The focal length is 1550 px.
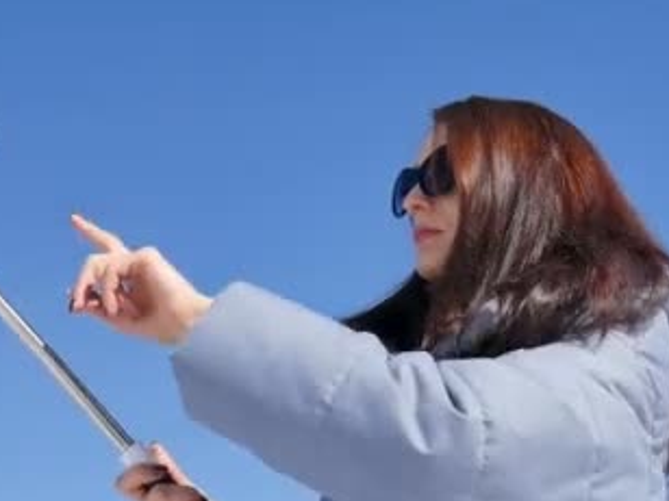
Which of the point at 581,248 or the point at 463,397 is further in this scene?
the point at 581,248

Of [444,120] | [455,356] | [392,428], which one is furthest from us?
[444,120]

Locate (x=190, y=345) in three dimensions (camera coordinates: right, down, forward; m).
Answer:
(-0.16, 0.11, 1.77)

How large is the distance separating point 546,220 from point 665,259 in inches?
7.6

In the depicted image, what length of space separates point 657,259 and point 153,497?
86cm

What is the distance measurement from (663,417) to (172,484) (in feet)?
2.69

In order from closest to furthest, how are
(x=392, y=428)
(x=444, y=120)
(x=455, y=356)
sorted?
(x=392, y=428), (x=455, y=356), (x=444, y=120)

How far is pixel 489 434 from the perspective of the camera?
1.72 m

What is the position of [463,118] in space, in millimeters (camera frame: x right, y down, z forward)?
(199, -204, 2381)

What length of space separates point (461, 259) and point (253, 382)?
56cm

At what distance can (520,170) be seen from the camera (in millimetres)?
2254

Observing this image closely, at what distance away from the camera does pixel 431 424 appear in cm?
171

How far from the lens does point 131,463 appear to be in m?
2.43

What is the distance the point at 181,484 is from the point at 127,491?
85 mm

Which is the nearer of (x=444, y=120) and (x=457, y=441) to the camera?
(x=457, y=441)

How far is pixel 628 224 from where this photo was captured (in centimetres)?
227

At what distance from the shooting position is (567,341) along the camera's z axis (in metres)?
1.95

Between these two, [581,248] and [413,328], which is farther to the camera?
[413,328]

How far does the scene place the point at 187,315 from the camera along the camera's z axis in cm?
182

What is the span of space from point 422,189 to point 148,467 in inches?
24.1

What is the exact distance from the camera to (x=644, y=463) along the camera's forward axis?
192 centimetres

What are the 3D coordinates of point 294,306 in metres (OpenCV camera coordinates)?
(-0.05, 0.07, 1.80)

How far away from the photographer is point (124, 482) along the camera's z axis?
245 centimetres
